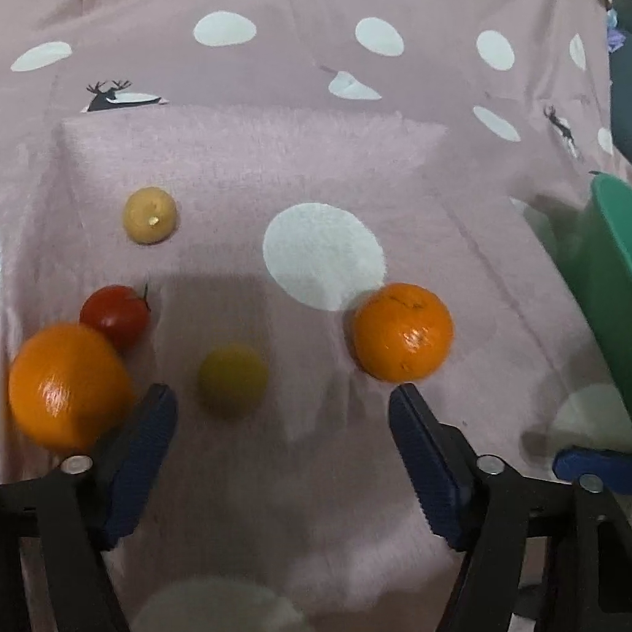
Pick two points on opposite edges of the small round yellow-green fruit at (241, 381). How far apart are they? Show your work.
Physical span ~ 2.6 cm
Edge pixels: (197, 381), (267, 381)
Apparent span = 267 - 197 = 70 px
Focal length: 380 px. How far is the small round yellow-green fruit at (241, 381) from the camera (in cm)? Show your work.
Distance from the camera = focal length * physical span / apparent span = 380 * 2.6 / 70 = 14.1 cm
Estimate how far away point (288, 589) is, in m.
0.106
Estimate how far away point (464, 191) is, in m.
0.225
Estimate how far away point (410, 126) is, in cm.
24.5
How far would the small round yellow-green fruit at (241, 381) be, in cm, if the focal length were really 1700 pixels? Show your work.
Distance from the camera = focal length * physical span / apparent span = 1700 * 2.6 / 70 = 63.1 cm
